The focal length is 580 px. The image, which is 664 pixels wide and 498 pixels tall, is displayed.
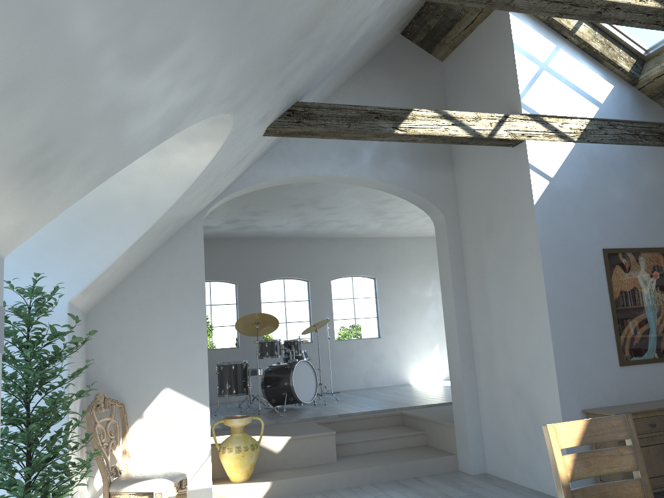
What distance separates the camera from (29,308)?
324 centimetres

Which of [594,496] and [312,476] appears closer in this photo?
[594,496]

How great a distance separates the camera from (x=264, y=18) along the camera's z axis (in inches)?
88.6

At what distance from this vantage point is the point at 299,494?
552 centimetres

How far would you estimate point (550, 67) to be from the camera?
5.39 m

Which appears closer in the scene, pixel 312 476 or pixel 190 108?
pixel 190 108

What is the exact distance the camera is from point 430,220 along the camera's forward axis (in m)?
10.3

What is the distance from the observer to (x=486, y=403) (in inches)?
230

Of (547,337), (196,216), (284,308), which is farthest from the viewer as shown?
(284,308)

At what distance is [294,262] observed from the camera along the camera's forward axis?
36.1ft

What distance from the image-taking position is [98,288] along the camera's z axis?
438 cm

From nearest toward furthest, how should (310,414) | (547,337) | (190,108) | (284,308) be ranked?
1. (190,108)
2. (547,337)
3. (310,414)
4. (284,308)

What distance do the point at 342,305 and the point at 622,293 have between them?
6.57 m

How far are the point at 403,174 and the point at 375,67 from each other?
1223 millimetres

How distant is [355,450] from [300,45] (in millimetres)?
4799

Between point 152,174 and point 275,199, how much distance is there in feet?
14.0

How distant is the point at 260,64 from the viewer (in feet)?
9.10

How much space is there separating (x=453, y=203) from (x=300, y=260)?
5182 millimetres

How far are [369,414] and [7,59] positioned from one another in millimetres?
6856

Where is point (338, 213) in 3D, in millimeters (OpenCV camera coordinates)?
(98, -574, 9177)

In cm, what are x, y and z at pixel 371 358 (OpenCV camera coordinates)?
(77, 213, 1113)

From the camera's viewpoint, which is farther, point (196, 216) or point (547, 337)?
point (196, 216)

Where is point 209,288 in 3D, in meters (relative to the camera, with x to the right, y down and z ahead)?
(-2.24, 0.72, 10.55)
